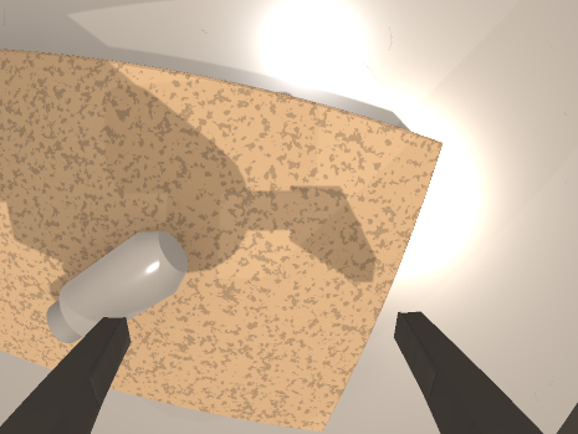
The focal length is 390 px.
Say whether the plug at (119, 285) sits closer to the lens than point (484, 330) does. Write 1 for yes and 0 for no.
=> 1
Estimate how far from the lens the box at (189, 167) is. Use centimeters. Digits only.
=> 11.5
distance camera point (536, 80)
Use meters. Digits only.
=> 0.138
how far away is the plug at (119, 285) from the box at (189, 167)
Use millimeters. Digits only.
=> 41
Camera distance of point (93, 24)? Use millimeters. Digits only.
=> 124
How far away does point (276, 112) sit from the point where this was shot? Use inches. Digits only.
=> 4.4
